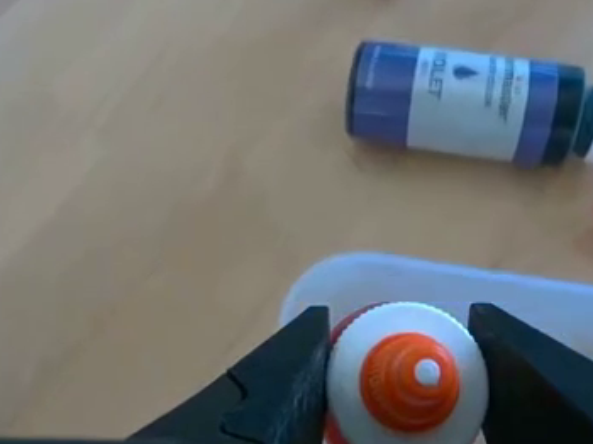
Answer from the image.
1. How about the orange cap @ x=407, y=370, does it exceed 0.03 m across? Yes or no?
No
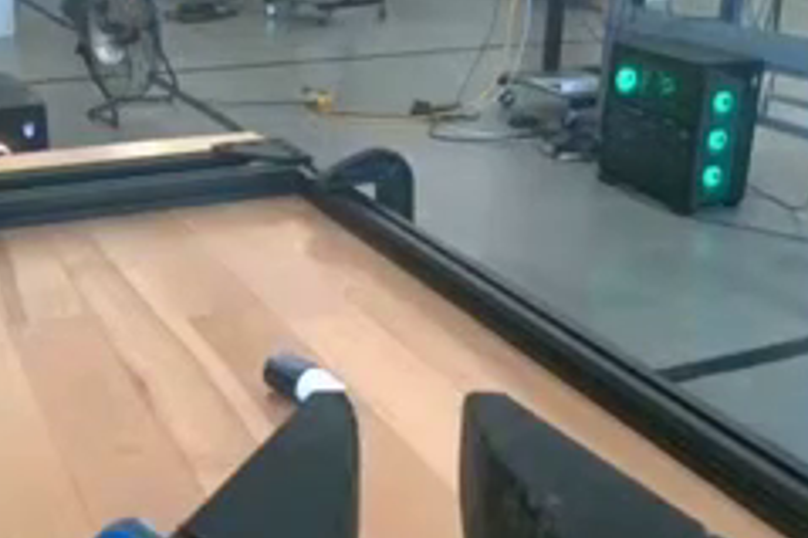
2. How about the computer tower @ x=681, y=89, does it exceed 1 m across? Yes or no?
No
